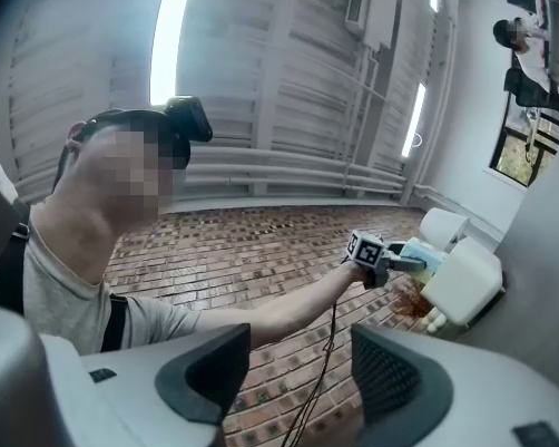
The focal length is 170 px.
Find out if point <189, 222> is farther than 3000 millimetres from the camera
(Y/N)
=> N
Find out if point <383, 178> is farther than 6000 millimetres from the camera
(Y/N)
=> N
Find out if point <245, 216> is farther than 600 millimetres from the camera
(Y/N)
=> Y
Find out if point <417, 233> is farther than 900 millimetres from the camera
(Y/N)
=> Y
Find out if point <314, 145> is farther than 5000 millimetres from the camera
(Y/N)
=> N
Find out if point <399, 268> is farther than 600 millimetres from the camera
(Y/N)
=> N
